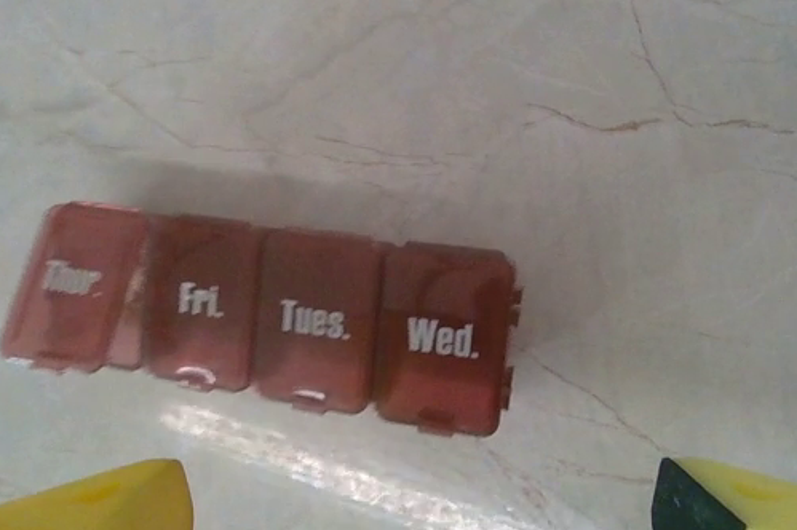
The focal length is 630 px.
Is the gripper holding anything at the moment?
No, it's holding nothing

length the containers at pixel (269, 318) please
Approximately 11.4 centimeters.

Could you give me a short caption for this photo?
Red pill organizer on a marble-look surface

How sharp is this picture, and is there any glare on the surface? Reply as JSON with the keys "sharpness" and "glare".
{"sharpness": "somewhat soft", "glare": true}

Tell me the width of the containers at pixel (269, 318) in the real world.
Around 3.6 centimeters across.

